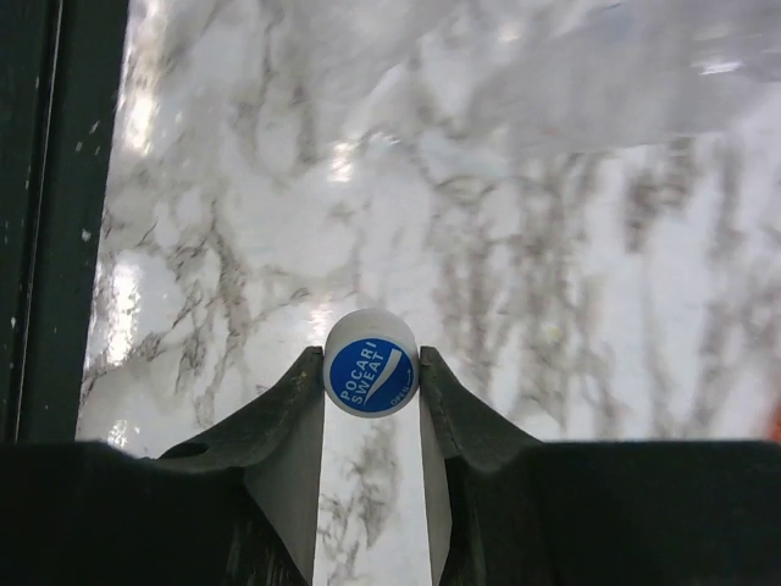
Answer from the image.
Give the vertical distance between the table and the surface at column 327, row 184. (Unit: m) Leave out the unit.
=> 0.000
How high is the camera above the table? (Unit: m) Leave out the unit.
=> 0.323
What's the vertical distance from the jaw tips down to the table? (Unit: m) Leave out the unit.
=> 0.183
